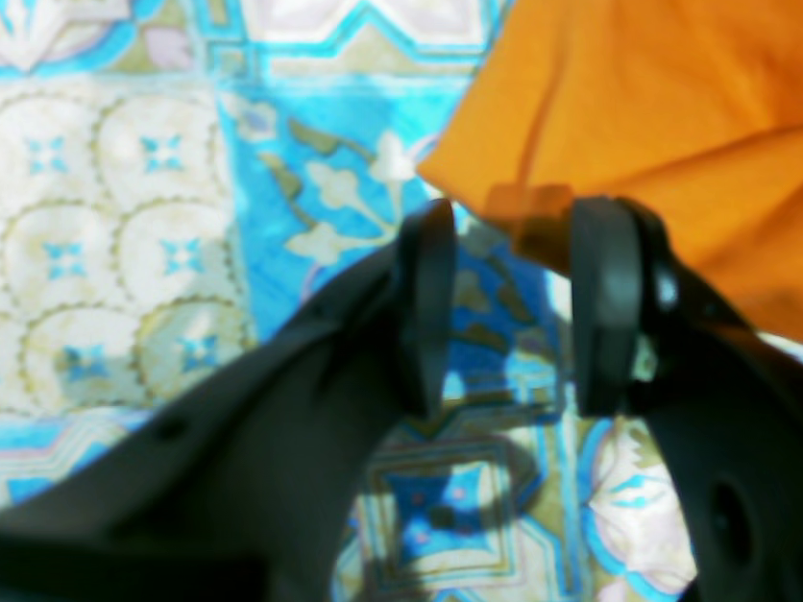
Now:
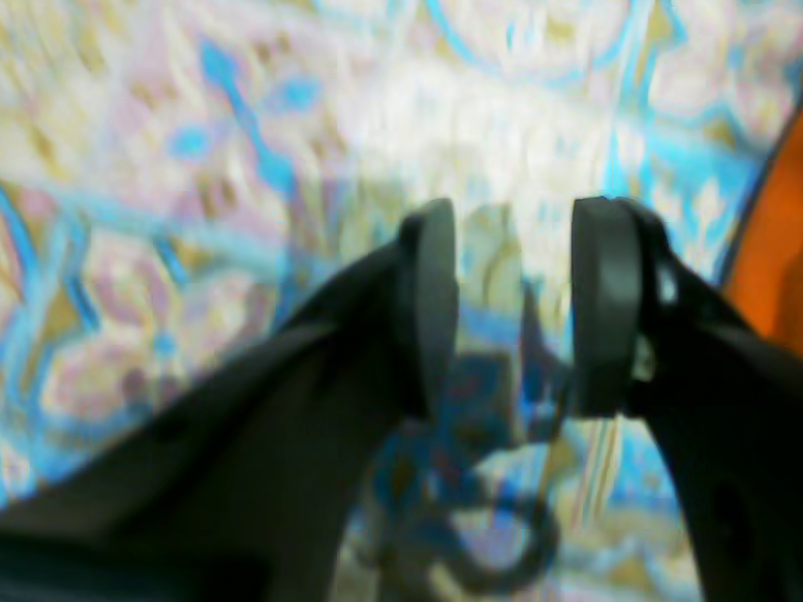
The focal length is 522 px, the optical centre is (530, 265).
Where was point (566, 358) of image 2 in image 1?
hidden
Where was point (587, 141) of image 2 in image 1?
[194, 138]
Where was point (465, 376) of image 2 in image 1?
hidden
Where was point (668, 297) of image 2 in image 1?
on the gripper
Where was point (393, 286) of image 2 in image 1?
on the gripper
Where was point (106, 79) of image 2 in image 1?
out of view
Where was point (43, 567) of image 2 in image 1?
on the gripper
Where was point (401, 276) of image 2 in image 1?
on the gripper
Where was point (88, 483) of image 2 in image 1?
on the gripper
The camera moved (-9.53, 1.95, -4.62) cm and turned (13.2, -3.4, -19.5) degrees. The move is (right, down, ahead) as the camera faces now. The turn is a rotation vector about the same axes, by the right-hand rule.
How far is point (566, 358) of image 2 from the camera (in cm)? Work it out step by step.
Match in image 1: hidden, so can't triangulate
Depth by eye ≈ 19.4 cm
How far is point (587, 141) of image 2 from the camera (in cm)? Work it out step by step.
Match in image 1: (194, 138)
Lens distortion: small
Without the rotation = (194, 138) rotated by (-13.2, 3.4, 19.5) degrees = (287, 170)
Disparity in x = 287 - 587 = -300 px
Pixels from centre = 287 - 530 = -243 px
Depth = (focal length * move right - pixels from centre * move ahead) / disparity = (522 * (-9.53) - (-243) * (-4.62)) / (-300) = (-4974.66 - 1122.66) / (-300) = -6097.32 / (-300) = 20.3 cm
